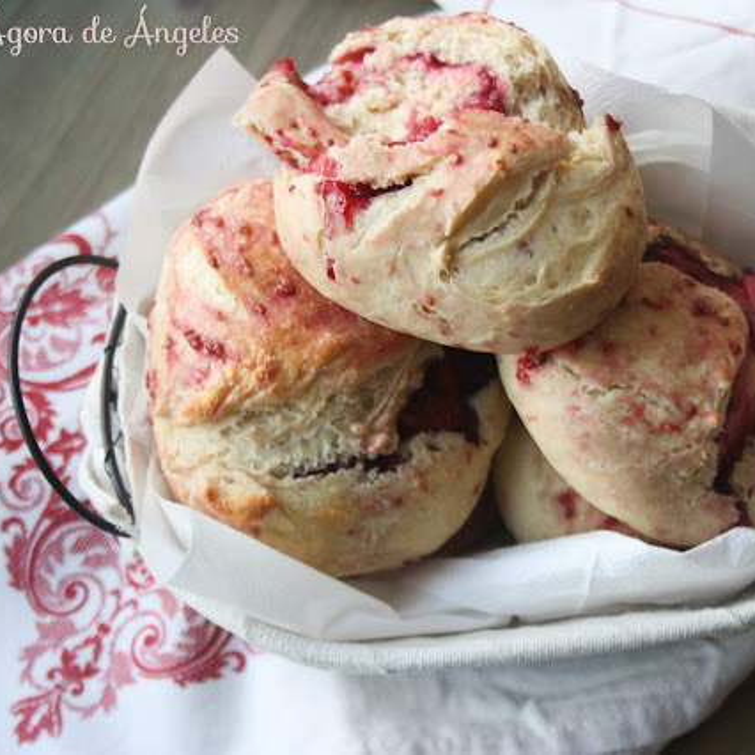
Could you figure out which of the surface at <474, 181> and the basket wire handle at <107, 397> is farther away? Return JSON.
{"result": "basket wire handle at <107, 397>"}
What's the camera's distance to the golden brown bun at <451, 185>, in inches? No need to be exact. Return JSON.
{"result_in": 15}
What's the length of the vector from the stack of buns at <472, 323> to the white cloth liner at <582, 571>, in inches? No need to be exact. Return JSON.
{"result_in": 4}
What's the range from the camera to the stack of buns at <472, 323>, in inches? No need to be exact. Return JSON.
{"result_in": 16}
